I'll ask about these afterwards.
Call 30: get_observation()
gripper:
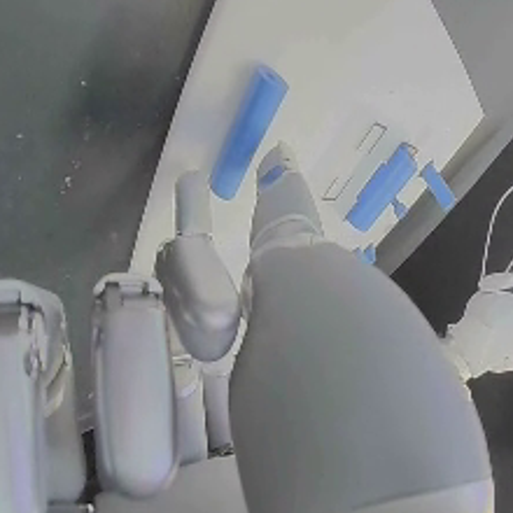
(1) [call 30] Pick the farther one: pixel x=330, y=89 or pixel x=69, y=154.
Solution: pixel x=330, y=89
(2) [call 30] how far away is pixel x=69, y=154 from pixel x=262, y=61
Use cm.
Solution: 8.1 centimeters
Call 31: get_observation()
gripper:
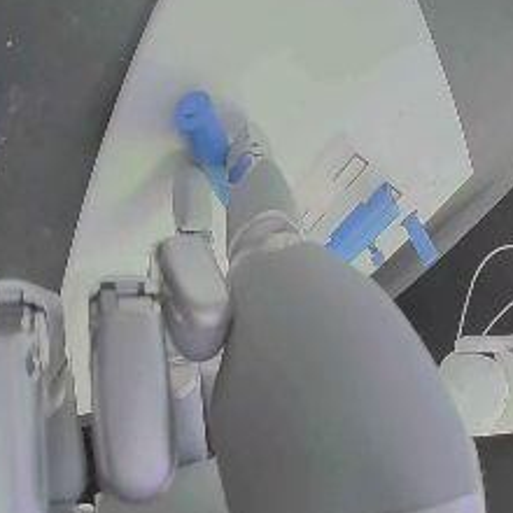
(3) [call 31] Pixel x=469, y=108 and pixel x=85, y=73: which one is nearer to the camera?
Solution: pixel x=85, y=73
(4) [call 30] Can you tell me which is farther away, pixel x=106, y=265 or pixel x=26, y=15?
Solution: pixel x=106, y=265
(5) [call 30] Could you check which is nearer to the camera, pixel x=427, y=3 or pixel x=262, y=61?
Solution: pixel x=262, y=61
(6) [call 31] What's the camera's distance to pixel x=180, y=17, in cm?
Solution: 8.5 centimeters
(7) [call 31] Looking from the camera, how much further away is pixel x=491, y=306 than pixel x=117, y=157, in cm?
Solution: 49.3 centimeters
